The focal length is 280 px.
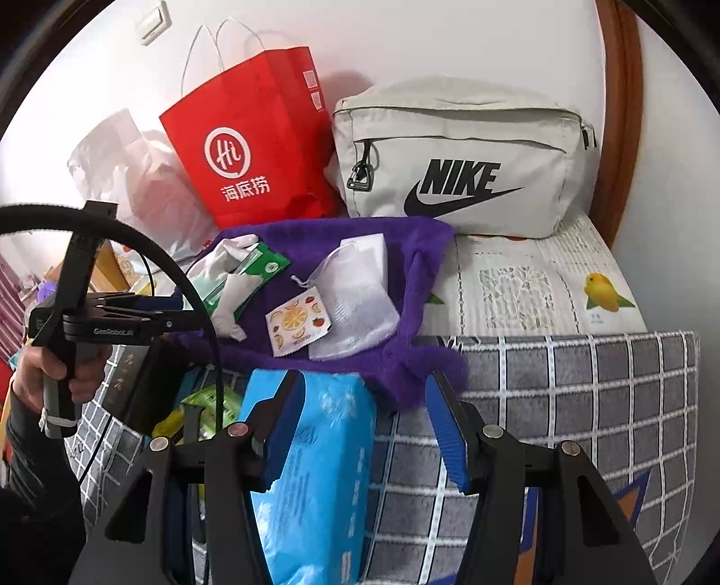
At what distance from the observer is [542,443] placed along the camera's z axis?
16.2 cm

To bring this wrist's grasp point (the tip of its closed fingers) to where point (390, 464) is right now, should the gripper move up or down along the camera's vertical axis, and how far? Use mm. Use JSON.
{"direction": "down", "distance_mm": 81}

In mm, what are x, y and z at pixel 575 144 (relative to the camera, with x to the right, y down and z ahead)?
(259, -200, 225)

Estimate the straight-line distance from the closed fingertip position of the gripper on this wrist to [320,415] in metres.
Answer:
0.053

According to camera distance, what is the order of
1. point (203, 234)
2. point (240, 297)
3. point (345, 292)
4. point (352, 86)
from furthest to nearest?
point (203, 234) → point (352, 86) → point (240, 297) → point (345, 292)

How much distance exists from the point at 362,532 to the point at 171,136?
0.544 m

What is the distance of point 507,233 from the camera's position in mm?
308

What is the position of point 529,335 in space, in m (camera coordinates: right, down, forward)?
(0.140, 0.026, 0.206)

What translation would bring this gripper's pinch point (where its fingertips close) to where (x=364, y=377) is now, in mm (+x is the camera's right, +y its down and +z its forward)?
(-2, 15, 65)

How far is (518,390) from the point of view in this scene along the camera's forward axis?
18.9 cm

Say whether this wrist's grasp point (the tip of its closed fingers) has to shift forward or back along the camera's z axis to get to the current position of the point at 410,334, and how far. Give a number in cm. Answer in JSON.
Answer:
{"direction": "forward", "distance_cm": 7.9}

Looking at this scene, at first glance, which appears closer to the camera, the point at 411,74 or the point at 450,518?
the point at 450,518

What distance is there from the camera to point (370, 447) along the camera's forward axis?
186mm

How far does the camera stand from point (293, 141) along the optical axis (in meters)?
0.294

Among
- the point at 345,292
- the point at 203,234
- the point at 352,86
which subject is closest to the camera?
the point at 345,292

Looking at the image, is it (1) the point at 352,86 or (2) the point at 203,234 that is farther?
(2) the point at 203,234

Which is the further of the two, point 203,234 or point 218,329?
point 203,234

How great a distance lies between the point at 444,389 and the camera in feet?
0.331

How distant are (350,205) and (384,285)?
14.4 centimetres

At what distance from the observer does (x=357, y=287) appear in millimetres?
259

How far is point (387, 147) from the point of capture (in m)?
0.283

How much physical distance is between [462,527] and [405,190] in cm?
32.9

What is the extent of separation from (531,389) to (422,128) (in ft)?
0.940

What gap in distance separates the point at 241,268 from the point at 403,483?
30.8 cm

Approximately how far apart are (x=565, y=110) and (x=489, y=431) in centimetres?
35.8

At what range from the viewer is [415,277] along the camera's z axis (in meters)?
0.254

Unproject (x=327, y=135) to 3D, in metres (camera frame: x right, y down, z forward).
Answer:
(-0.057, -0.252, 0.353)
